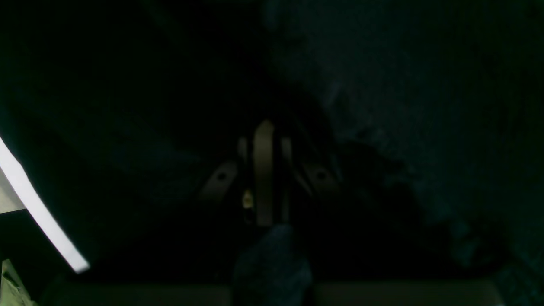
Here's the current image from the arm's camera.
What distance separates the spot at (x=350, y=59) from the camera, in m? Use a full sentence.
The camera is separated from the spot at (x=350, y=59) by 0.114 metres.
how far away is the spot at (x=513, y=123) from the camera in this shot
(in m) Use a full sentence.
The range from the camera to the spot at (x=513, y=123) is 0.123 metres.
Give me the range from the camera to the spot at (x=89, y=125). (in m) Use a full sentence.
The spot at (x=89, y=125) lies at roughly 0.119 metres from the camera.
What is the distance between the camera and the spot at (x=135, y=122), in m? Use a full sentence.
The spot at (x=135, y=122) lies at roughly 0.121 metres from the camera.
Less than 0.2 metres from the camera: is that where the spot at (x=134, y=160) is?
yep
From where this photo was taken, how far away is the spot at (x=323, y=21), in m? Use a full sentence.
The depth at the spot at (x=323, y=21) is 0.112 metres.
Estimate the distance from the camera to the spot at (x=331, y=73). (in m) Use a full sentence.
The spot at (x=331, y=73) sits 0.114 metres from the camera.
